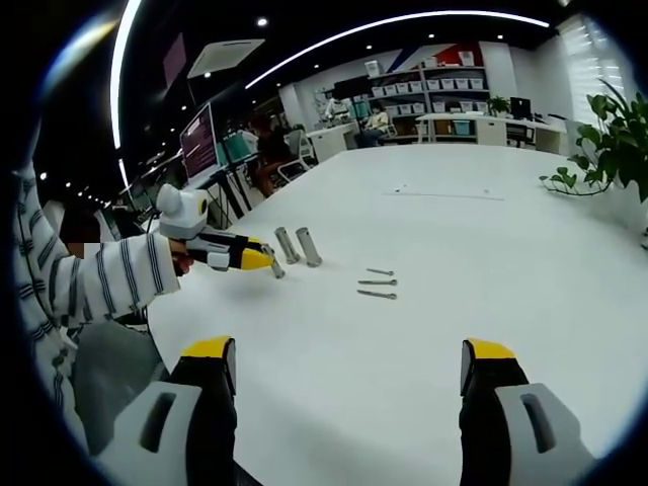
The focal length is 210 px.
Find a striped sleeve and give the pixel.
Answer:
[112, 284]

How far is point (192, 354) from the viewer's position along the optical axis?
0.251ft

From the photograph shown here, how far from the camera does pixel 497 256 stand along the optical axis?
0.25 metres

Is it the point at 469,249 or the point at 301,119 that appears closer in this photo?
the point at 469,249

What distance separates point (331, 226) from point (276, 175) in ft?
6.96

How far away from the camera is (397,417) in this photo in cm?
13.9

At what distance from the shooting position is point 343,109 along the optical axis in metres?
3.75

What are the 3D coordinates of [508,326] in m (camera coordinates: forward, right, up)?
(0.167, 0.185, -0.085)

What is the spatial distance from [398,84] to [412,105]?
625 millimetres

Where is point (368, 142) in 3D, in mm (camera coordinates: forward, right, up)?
(3434, 526, 1855)

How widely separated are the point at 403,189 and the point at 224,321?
0.48 m

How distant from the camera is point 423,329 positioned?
0.21 meters

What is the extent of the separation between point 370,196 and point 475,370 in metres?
0.48

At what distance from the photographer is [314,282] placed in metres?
0.32

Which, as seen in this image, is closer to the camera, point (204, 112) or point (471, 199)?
point (471, 199)

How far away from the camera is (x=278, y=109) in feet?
16.98

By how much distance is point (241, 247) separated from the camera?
29.3 cm

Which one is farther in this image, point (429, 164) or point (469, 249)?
point (429, 164)
